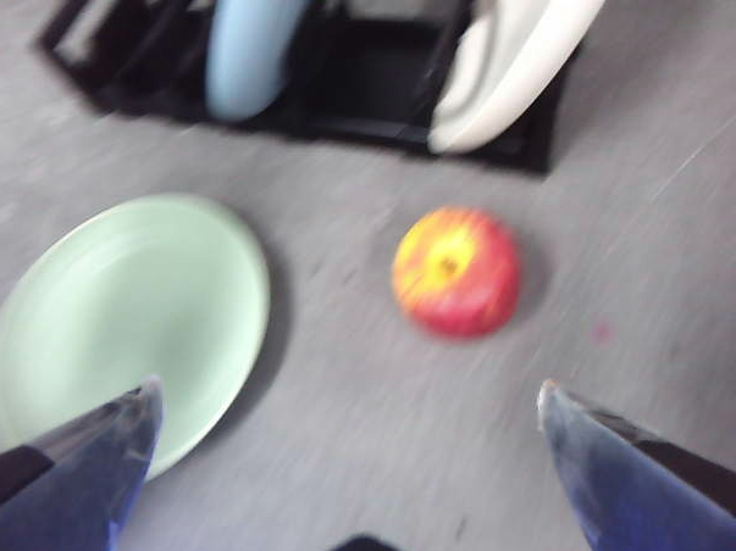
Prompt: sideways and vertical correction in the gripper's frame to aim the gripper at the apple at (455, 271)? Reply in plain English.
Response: Aligning the claw with the apple at (455, 271) in gripper coordinates takes 5.3 cm right and 2.2 cm down.

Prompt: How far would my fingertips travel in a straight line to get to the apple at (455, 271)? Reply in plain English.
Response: 16.7 cm, roughly.

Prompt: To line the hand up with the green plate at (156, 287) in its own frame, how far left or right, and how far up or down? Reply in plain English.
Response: In the gripper's frame, pointing the fingers straight at the green plate at (156, 287) calls for a shift of 14.4 cm left and 7.1 cm down.

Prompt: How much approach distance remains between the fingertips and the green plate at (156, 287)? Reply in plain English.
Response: The green plate at (156, 287): 26.1 cm.

